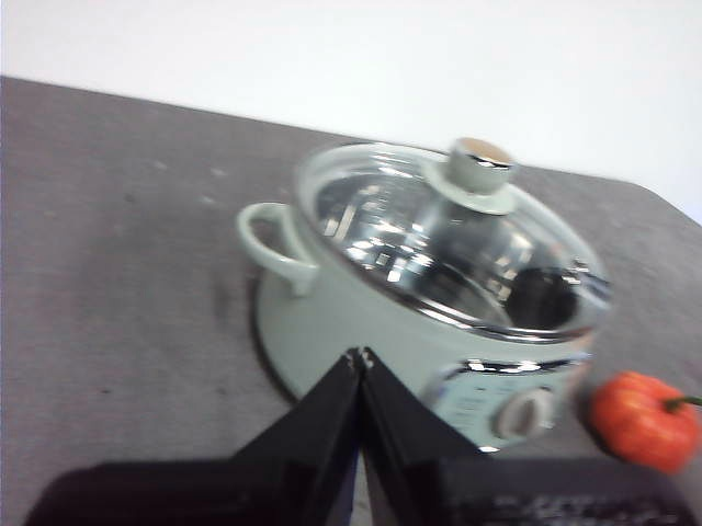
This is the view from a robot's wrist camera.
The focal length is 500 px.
In the comparison between pixel (677,223) and pixel (547,27), the closer to the camera is pixel (547,27).
The distance separating pixel (677,223) and pixel (423,471) is roughly 111.8 cm.
From the lens, pixel (578,324) is about 31.0 cm away.
Along the camera's viewing axis, pixel (683,37) is 92.8 cm out.
The distance separating pixel (683,37) and pixel (564,176) is roughly 32.2 cm.
The distance from the camera to pixel (564,176) is 102.9 cm.
